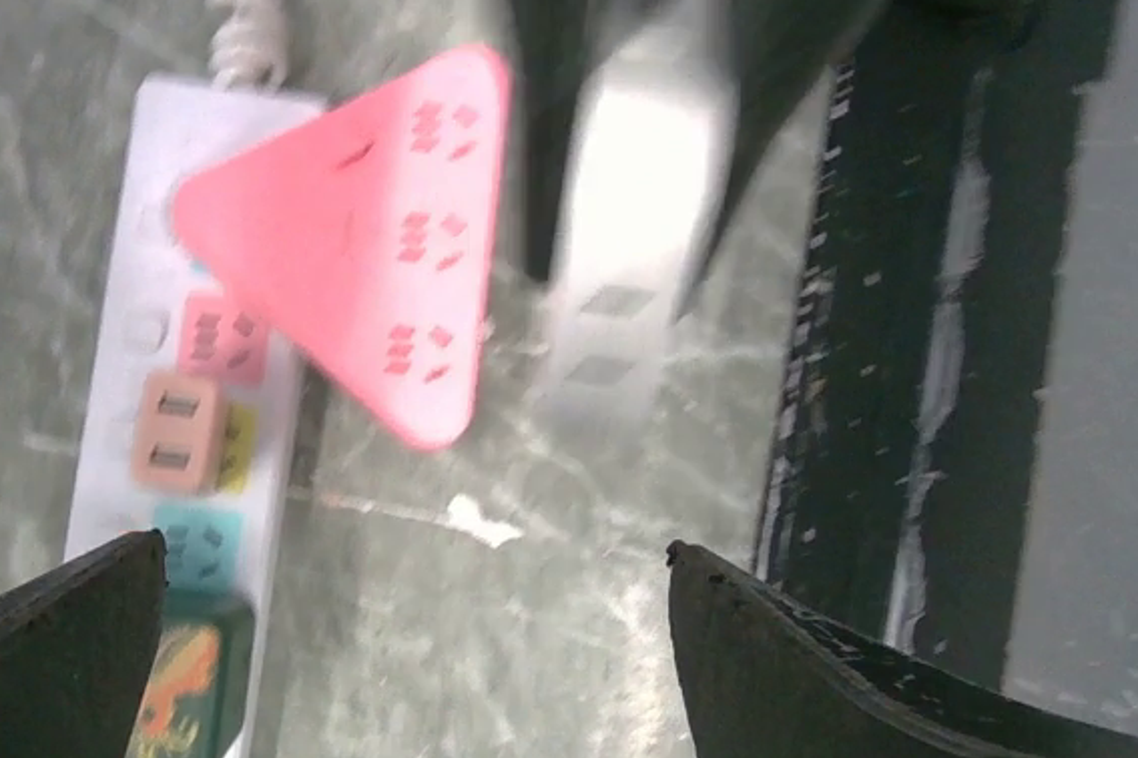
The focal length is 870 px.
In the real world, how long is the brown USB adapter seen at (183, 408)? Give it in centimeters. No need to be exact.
4 centimeters
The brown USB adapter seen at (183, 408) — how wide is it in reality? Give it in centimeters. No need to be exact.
3 centimeters
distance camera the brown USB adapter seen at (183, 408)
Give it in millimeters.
299 millimeters
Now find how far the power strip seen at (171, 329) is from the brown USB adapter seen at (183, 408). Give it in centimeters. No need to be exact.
6 centimeters
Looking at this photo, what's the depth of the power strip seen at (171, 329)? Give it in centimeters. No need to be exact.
34 centimeters
